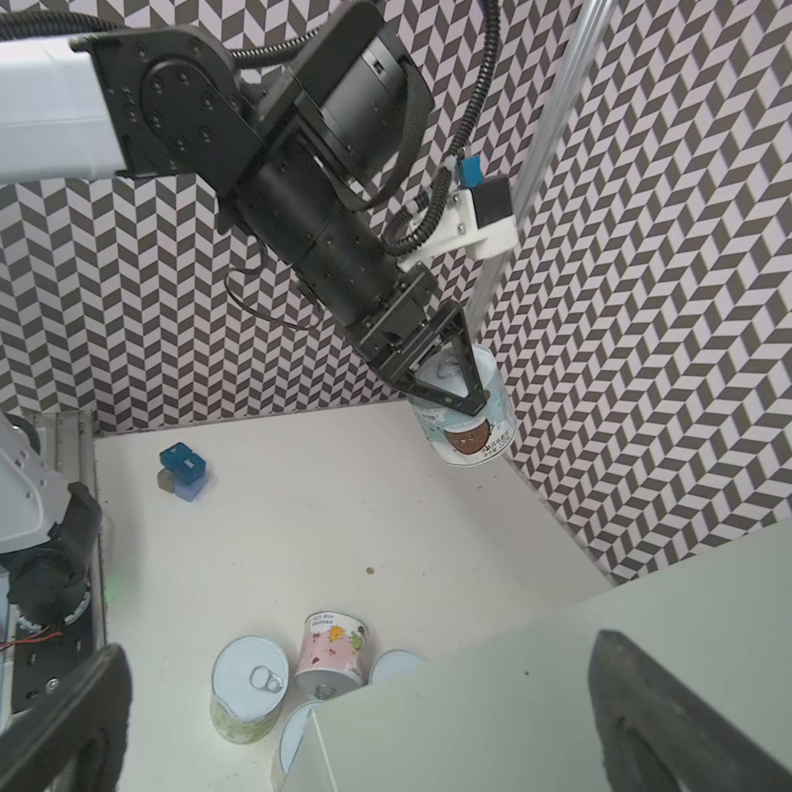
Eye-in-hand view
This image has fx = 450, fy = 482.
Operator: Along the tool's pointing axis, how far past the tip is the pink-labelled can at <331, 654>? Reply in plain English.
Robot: Close to 0.245 metres.
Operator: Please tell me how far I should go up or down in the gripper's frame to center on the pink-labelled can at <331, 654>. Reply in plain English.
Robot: Shift 0.330 metres down.
